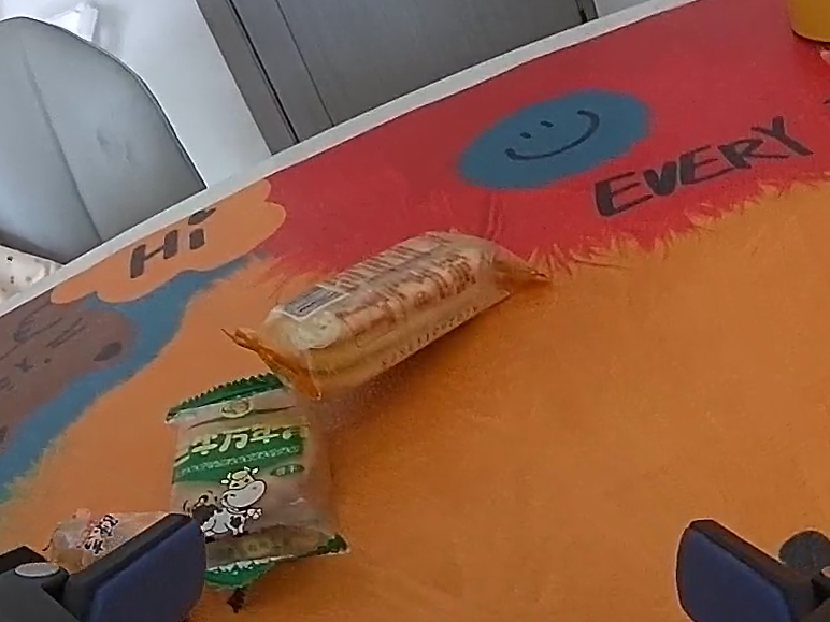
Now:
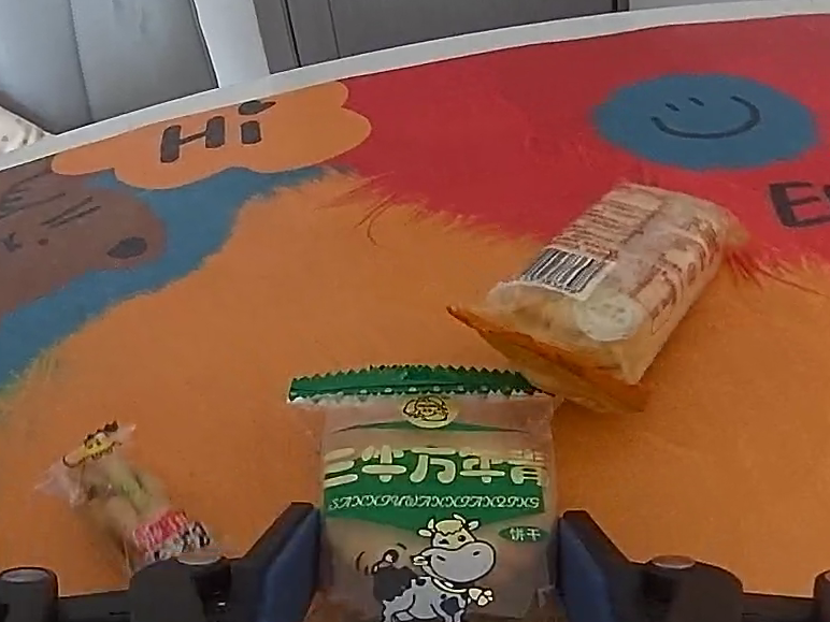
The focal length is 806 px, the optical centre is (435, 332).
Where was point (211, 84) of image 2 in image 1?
[190, 194]
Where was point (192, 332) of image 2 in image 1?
[153, 404]
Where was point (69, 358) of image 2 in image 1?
[69, 442]
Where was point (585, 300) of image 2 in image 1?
moved
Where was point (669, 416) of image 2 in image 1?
[480, 393]
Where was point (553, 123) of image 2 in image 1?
[426, 175]
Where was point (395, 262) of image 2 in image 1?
hidden
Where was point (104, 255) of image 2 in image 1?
[92, 361]
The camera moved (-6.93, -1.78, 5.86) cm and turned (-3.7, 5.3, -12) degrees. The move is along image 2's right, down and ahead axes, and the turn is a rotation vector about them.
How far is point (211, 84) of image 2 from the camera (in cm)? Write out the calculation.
Same point in image 1: (190, 194)
Lens distortion: too large to triangulate
Depth by eye ≈ 79.0 cm
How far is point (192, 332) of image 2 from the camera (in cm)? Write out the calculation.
Same point in image 1: (153, 404)
Lens distortion: too large to triangulate
Depth by eye ≈ 24.3 cm
